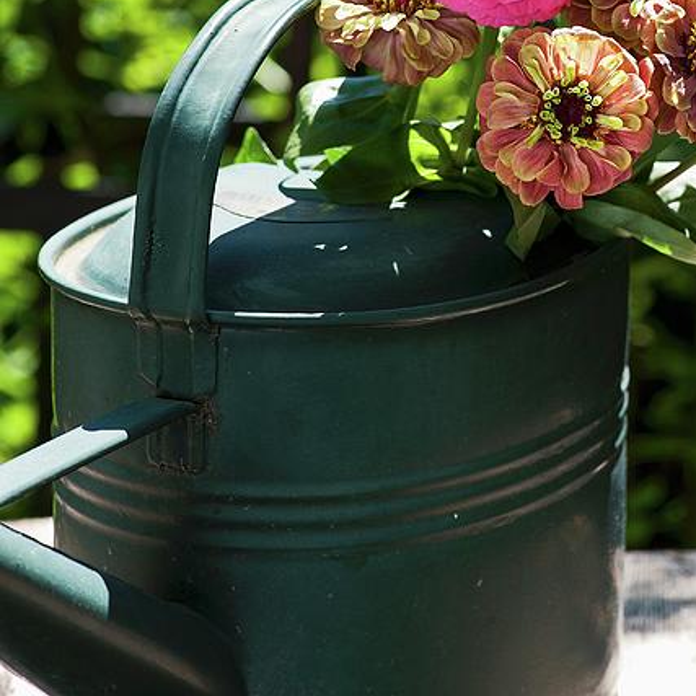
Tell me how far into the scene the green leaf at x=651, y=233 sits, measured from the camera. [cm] Looks like 113.2 centimetres.
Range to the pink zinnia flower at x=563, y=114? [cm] Approximately 107.5 centimetres.
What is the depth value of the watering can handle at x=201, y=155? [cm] It's about 107.4 centimetres away.
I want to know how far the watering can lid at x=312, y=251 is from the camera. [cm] About 109.6 centimetres.
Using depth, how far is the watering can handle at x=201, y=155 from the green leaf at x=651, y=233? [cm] I get 18.7 centimetres.
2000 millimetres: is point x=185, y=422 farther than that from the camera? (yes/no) no
